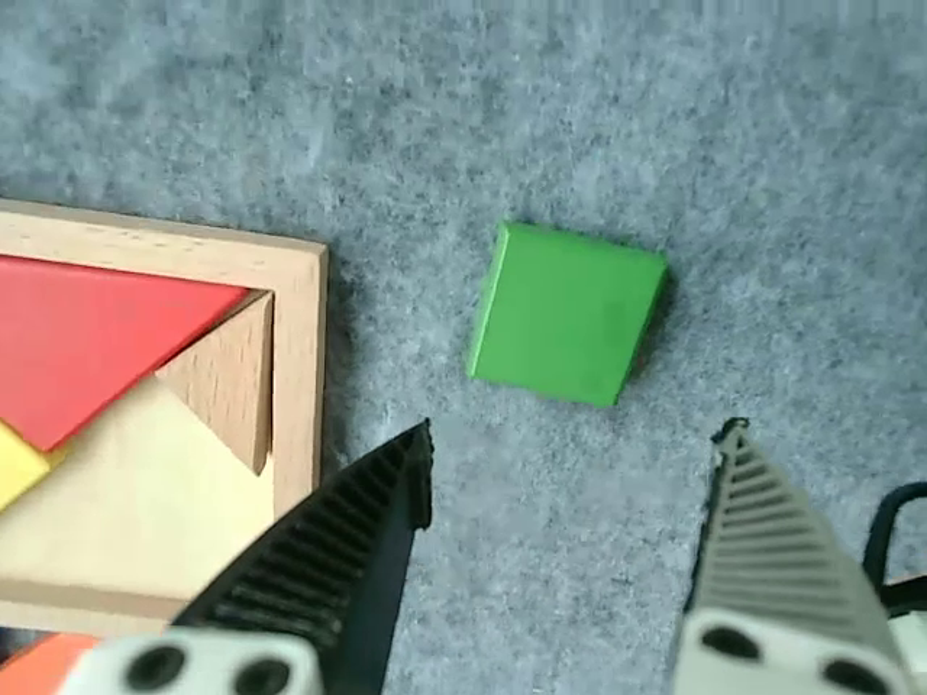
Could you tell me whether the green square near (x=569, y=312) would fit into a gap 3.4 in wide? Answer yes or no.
Yes.
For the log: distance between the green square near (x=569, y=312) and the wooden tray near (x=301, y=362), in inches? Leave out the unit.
2
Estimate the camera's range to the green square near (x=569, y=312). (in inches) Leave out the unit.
5
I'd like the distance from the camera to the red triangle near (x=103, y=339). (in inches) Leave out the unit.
6
